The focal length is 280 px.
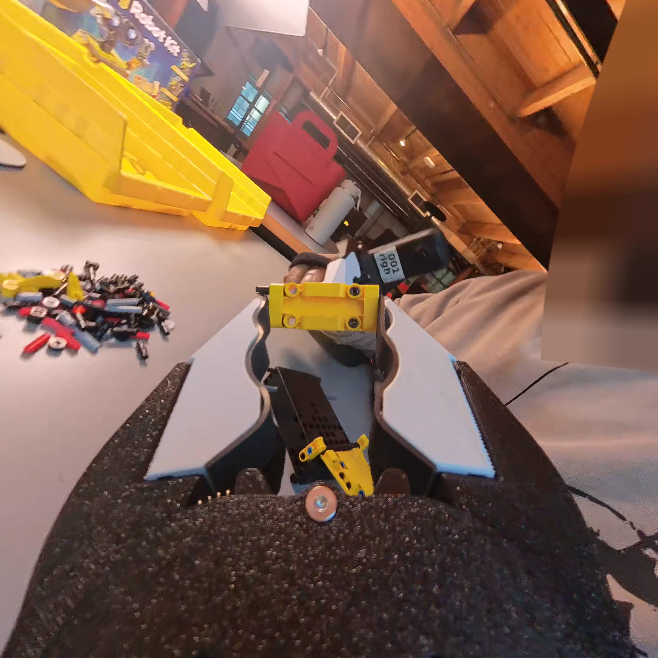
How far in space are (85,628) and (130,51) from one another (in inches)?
30.35

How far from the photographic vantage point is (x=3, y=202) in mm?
228

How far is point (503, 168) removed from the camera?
3657 mm

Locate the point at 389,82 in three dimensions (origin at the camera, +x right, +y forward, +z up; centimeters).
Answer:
(75.5, 344.4, 307.1)

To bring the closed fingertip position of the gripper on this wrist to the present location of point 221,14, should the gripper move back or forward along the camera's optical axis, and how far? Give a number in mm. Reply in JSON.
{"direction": "forward", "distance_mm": 412}

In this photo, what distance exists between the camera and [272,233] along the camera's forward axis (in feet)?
2.50

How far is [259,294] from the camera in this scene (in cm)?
14.2

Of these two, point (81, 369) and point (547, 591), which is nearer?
point (547, 591)

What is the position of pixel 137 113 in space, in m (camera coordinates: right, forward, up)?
(-0.319, 0.460, 0.359)

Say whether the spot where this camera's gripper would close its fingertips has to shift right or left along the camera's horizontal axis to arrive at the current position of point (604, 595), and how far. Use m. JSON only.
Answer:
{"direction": "right", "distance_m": 0.045}

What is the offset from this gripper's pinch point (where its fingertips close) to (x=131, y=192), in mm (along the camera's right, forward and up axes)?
(-236, 176, 149)

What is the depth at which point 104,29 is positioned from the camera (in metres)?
0.45

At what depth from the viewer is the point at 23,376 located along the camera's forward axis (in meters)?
0.15

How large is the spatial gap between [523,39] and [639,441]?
435.3cm

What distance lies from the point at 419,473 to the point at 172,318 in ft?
0.86

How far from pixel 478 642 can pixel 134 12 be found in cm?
79.0

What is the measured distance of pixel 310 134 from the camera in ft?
3.36

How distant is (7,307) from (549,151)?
4934 mm

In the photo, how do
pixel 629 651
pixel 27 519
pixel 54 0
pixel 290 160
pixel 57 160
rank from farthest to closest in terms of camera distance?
pixel 290 160 → pixel 57 160 → pixel 54 0 → pixel 629 651 → pixel 27 519

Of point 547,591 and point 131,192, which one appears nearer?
point 547,591

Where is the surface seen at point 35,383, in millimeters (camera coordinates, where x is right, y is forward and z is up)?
(-157, 148, -29)

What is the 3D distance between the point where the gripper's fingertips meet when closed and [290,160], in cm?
106.8

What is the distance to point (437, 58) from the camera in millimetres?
3173

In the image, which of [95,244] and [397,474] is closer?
[397,474]

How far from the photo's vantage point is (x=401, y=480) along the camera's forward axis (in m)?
0.06

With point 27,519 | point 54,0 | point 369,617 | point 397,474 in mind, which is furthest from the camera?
point 54,0

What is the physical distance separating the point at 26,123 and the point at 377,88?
19.607ft
